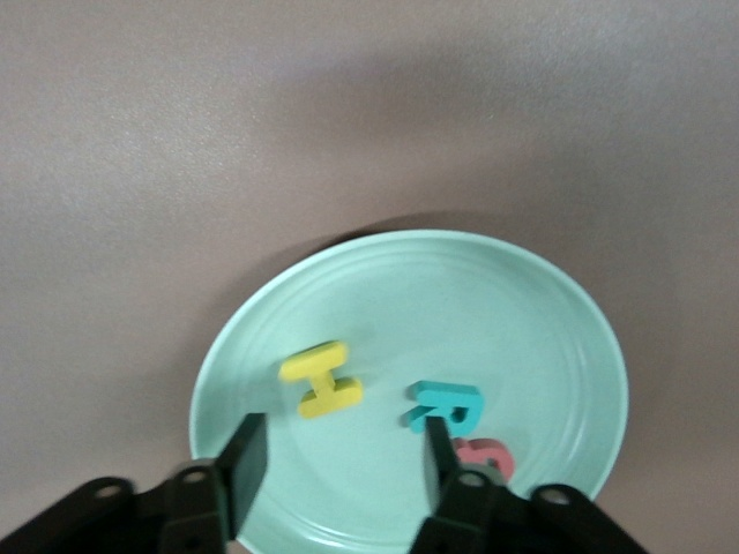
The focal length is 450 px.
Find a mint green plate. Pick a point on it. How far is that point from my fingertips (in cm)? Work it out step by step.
Where the fingertips would meet: at (345, 451), depth ≈ 16.4 cm
Mint green plate: at (450, 306), depth ≈ 20.8 cm
Ahead = object depth - fingertip depth = 20.8 - 16.4 = 4.4 cm
Right of the fingertips ≈ 4.6 cm
Down from the fingertips ≈ -5.1 cm
Straight-line distance = √(ahead² + right² + down²) = √(4.4² + 4.6² + (-5.1)²) = 8.2 cm
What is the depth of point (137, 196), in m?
0.186
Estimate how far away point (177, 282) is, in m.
0.199
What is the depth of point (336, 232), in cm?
19.7
